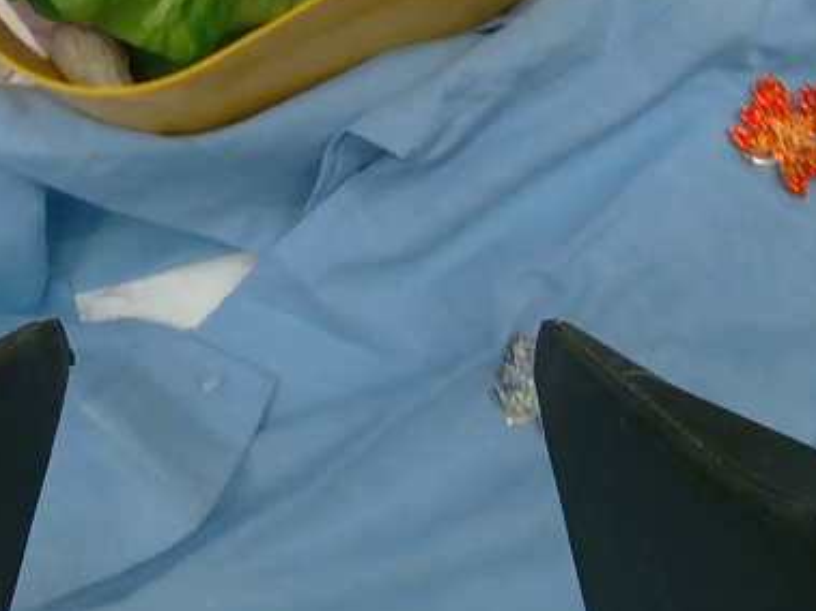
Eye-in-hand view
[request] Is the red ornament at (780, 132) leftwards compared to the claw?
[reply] no
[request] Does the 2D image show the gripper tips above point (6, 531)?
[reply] Yes.
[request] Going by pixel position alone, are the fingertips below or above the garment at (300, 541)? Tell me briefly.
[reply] In the 2D image, the fingertips are above the garment at (300, 541).
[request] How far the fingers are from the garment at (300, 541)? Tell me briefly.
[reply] The distance from the fingertips to the garment at (300, 541) is 161 mm.
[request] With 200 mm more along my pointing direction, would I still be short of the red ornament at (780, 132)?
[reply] no
